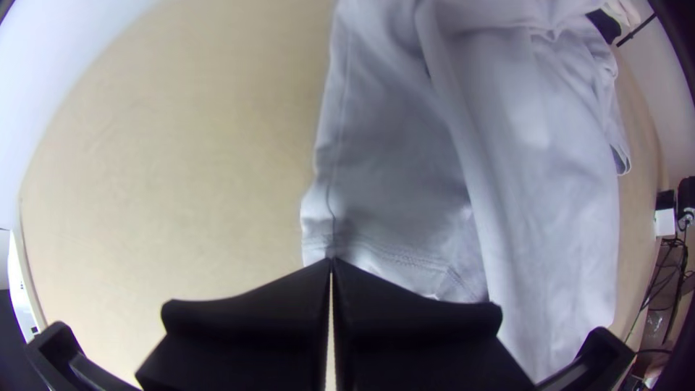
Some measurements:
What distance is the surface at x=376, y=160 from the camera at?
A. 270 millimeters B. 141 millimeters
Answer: B
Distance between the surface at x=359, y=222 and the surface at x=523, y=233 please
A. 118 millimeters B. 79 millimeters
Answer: A
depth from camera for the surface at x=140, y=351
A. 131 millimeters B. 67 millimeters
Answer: A
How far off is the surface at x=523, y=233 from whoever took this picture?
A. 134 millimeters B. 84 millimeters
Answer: A
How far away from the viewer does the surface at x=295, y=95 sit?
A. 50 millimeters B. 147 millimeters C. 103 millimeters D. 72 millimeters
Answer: B
